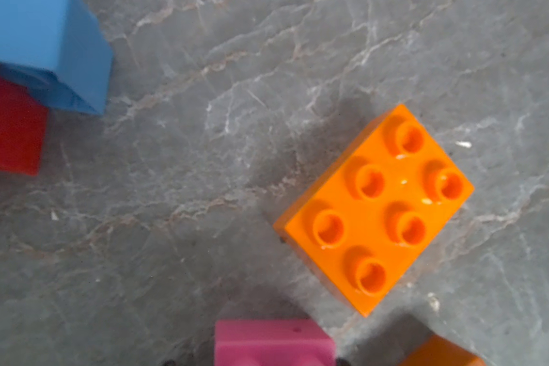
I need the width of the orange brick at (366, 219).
about 3.2 cm
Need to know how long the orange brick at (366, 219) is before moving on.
about 4.8 cm
